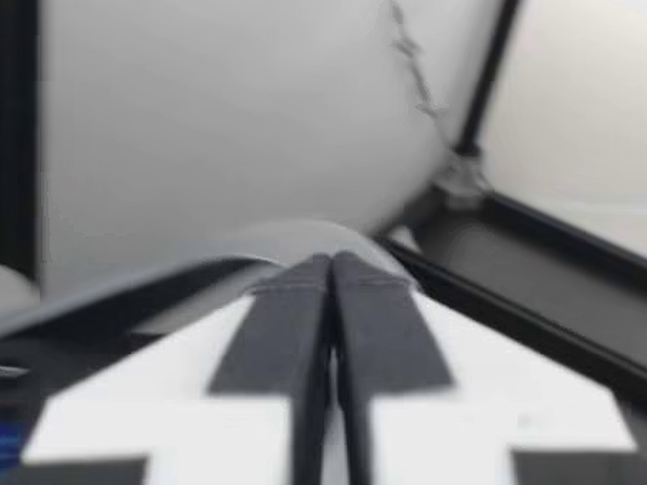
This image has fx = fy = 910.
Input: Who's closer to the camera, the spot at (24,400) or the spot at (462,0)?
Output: The spot at (24,400)
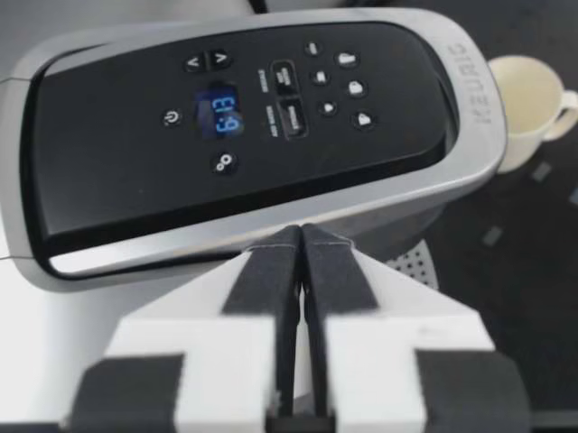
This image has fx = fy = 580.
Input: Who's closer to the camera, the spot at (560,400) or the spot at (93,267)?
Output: The spot at (93,267)
